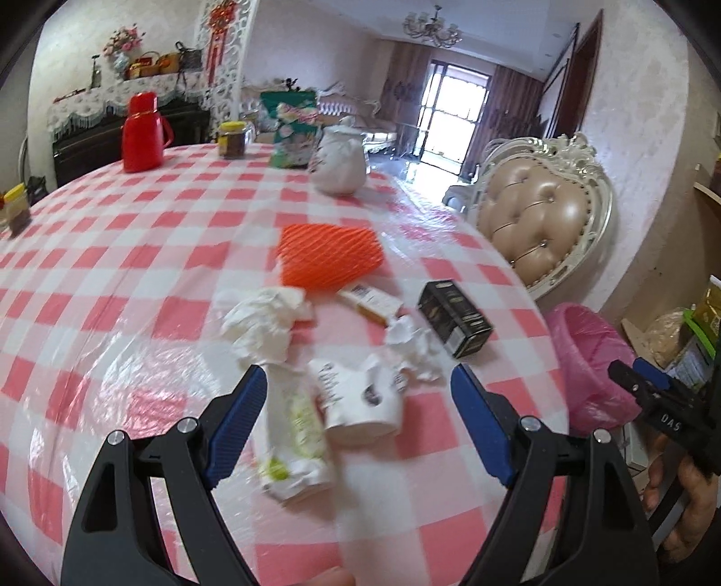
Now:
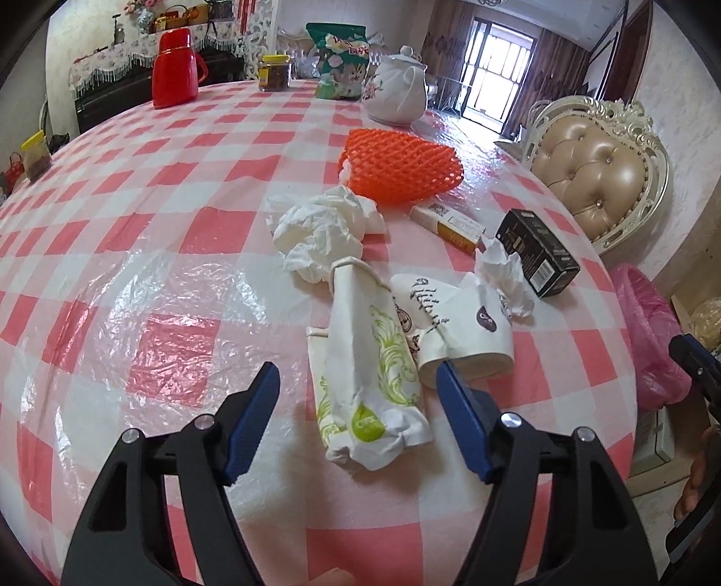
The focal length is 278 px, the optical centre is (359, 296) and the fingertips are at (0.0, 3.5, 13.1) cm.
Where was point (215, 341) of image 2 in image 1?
[183, 411]
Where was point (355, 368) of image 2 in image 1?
[268, 436]
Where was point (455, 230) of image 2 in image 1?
[373, 310]
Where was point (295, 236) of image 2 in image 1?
[236, 333]
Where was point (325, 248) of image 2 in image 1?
[257, 343]
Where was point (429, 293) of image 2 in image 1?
[331, 376]
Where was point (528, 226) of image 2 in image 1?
[441, 298]
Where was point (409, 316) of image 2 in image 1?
[321, 392]
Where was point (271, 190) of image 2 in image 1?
[222, 279]
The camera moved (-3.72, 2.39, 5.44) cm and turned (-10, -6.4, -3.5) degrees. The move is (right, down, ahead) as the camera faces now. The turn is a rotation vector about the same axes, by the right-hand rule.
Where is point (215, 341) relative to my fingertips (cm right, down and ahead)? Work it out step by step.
In image 1: (183, 411)
Lens distortion: too large to triangulate
Estimated depth ≈ 14.7 cm
Right of the camera ≈ -8.5 cm
Down from the camera ≈ 2.6 cm
From the fingertips = (right, down, depth) - fingertips = (-8.5, 2.6, 14.7) - (0.0, 3.5, 13.1) = (-8.5, -0.9, 1.6) cm
Between the fingers? no
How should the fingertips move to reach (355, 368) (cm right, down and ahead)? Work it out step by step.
In image 1: (268, 436)
Lens distortion: too large to triangulate
Estimated depth ≈ 10.0 cm
Right of the camera = (x - centre x) · depth / focal length = (355 - 359) · 10.0 / 278 = -0.1 cm
Down from the camera = (y - centre y) · depth / focal length = (368 - 296) · 10.0 / 278 = 2.6 cm
From the fingertips = (right, down, depth) - fingertips = (-0.1, 2.6, 10.0) - (0.0, 3.5, 13.1) = (-0.1, -0.9, -3.1) cm
Between the fingers? maybe
